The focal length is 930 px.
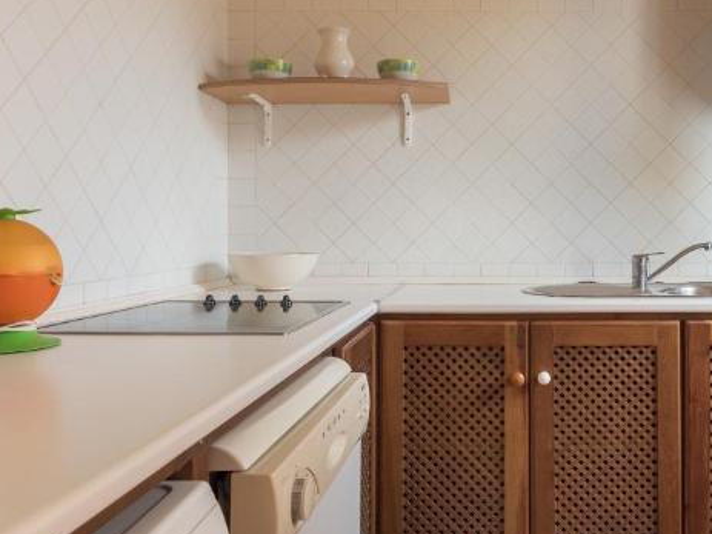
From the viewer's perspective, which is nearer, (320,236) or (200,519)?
(200,519)

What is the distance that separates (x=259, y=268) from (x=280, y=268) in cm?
6

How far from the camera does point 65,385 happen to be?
1067 mm

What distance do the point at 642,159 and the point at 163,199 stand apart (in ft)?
5.10

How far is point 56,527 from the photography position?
23.8 inches

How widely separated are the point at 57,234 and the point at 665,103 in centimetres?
203

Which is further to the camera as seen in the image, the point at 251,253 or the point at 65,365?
the point at 251,253

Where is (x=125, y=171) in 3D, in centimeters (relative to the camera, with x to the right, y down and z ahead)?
(-54, -22, 215)

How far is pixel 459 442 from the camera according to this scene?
7.90 feet

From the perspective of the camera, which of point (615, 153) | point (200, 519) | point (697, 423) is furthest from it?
point (615, 153)

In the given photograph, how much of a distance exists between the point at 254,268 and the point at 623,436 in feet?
3.45

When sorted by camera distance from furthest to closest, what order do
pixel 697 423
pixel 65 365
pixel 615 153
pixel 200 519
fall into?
pixel 615 153, pixel 697 423, pixel 65 365, pixel 200 519

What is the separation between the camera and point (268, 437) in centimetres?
110

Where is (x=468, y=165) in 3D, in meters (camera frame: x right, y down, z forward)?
(0.37, -0.34, 3.03)

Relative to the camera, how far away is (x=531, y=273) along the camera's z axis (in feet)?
9.99

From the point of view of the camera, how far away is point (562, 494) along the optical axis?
2.42m

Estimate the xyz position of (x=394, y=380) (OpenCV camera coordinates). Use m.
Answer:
(0.09, 0.28, 2.38)

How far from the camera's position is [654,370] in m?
2.39

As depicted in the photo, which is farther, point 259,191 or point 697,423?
point 259,191

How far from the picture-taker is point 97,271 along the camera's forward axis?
2.01 metres

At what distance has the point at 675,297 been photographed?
2.43 m

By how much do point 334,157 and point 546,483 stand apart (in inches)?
48.2

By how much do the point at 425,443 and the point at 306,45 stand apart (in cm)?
137
